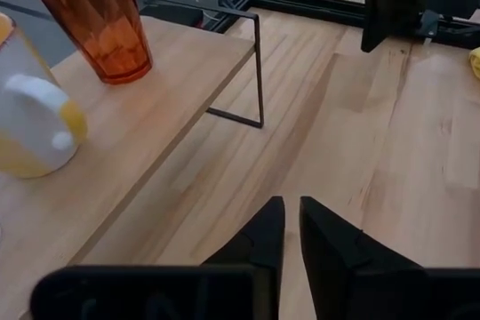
* **the handle forward separation from fingertips along the gripper's pointing direction (meters):** 0.081
* **jaw tip to the mug located at column 34, row 124 distance (meters):** 0.194
* **the handle horizontal side vs hand:** left
